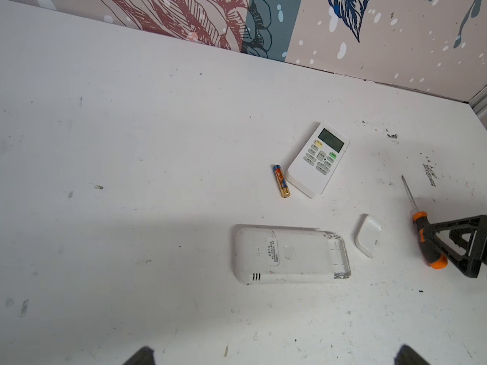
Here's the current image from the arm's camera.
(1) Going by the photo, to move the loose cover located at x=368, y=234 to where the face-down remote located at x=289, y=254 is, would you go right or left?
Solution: left
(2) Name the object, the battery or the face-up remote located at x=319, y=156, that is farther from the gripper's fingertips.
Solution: the face-up remote
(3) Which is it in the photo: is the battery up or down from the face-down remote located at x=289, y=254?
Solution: up
